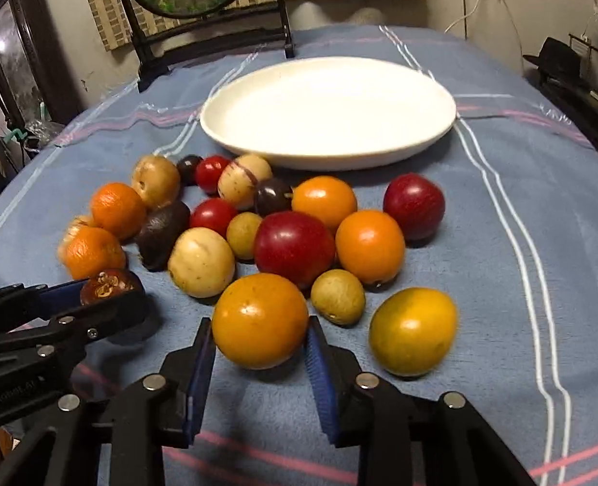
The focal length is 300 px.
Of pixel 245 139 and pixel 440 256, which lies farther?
pixel 245 139

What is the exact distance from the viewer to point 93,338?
10.3cm

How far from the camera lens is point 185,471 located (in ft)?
0.316

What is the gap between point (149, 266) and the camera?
0.177 meters

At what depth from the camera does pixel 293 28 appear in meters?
1.008

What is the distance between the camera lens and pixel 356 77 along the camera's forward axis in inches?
13.19

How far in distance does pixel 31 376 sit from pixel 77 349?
30 millimetres

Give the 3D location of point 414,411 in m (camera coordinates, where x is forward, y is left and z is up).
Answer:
(0.071, -0.034, -0.047)

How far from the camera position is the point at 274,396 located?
123mm

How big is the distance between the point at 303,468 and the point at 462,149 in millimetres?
266

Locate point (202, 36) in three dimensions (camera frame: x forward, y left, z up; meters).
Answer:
(1.042, 0.397, 0.926)

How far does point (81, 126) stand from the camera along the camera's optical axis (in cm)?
43.1

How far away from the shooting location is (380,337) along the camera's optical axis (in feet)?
0.377

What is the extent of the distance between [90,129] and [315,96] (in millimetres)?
394

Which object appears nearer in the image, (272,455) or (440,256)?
(272,455)

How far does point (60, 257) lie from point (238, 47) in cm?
58.1

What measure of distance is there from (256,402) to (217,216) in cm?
11.2

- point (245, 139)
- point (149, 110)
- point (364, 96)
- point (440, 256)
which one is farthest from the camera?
point (149, 110)

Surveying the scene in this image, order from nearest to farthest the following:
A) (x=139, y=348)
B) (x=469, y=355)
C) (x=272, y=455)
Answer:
(x=272, y=455), (x=469, y=355), (x=139, y=348)

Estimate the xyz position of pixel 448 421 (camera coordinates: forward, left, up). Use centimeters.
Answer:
(6.1, -4.1, -4.6)

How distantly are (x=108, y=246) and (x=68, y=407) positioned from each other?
143 mm

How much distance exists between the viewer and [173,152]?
0.290m
